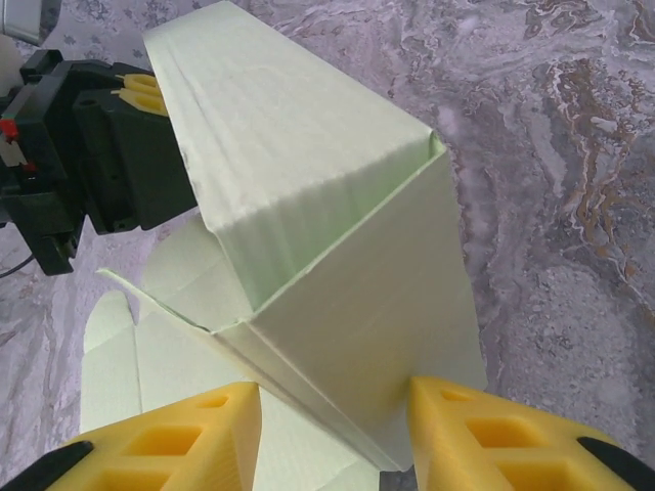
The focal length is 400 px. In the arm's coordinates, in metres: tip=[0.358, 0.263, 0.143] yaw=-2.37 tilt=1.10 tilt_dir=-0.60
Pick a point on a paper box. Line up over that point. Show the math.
Paper box: at (321, 184)
Where the gripper would land: (333, 397)
Gap right in the picture ≈ 0.017 m (measured in the arm's xy plane; from this camera angle, the point appears left of the landing spot)
Gap up in the picture ≈ 0.019 m
Picture right, in the arm's axes = (cos(yaw), sin(yaw)) = (cos(-2.37), sin(-2.37)) = (-0.717, -0.697)
Picture up, in the arm's axes = (-sin(yaw), cos(yaw)) = (0.697, -0.717)
Move = gap right × picture right + gap up × picture up = 0.017 × (-0.717, -0.697) + 0.019 × (0.697, -0.717) = (0.001, -0.025) m
Target = tip + move = (0.358, 0.263) + (0.001, -0.025) = (0.359, 0.238) m
Distance to move = √(0.001² + (-0.025)²) = 0.025 m
Lined up before the move (within 0.02 m)? 0.025 ≥ 0.02, so no
